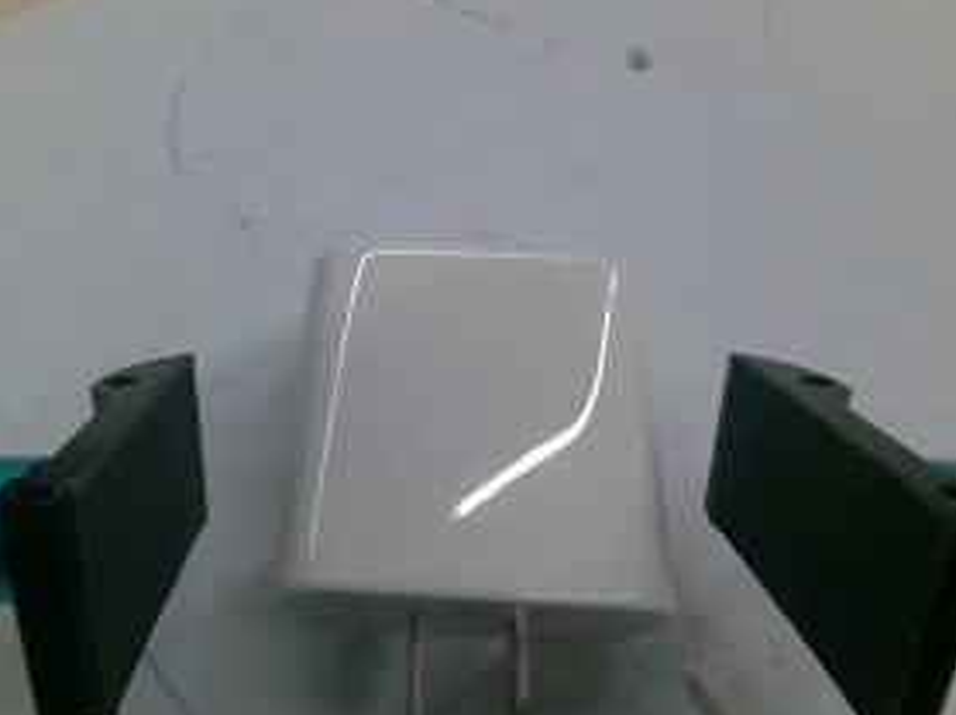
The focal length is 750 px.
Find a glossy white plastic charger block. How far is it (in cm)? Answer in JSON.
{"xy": [476, 496], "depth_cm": 8.7}
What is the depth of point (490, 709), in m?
0.103
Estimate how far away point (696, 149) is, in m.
0.148
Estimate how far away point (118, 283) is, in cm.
13.3
